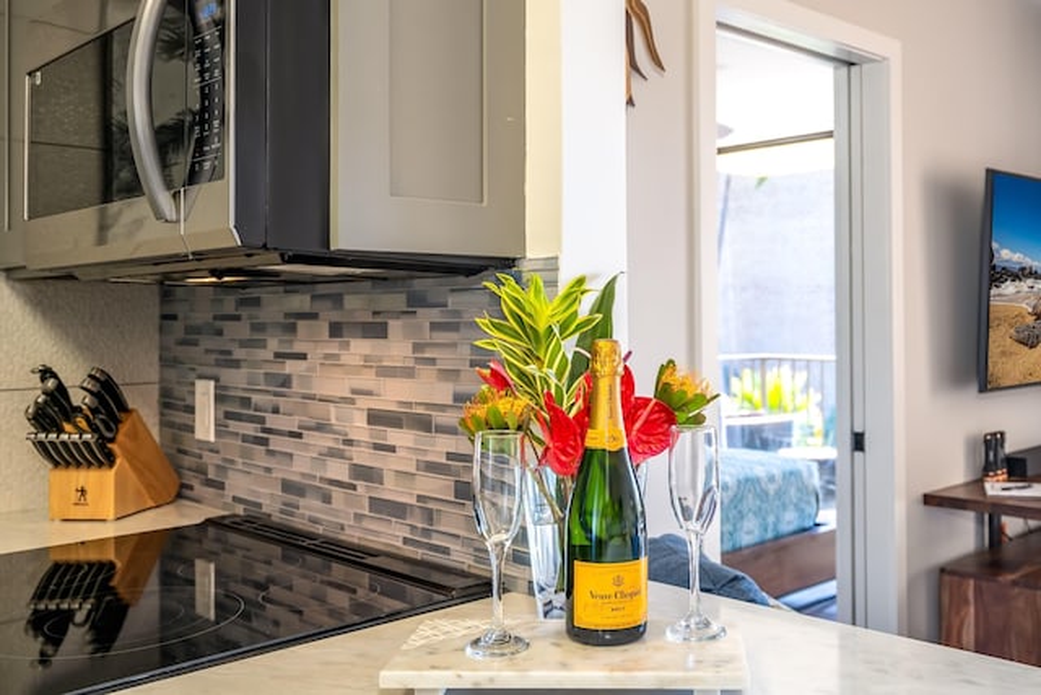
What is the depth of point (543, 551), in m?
1.141
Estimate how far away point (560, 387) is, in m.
1.150
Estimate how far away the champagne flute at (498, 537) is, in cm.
103.6
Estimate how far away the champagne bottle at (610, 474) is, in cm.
102.6
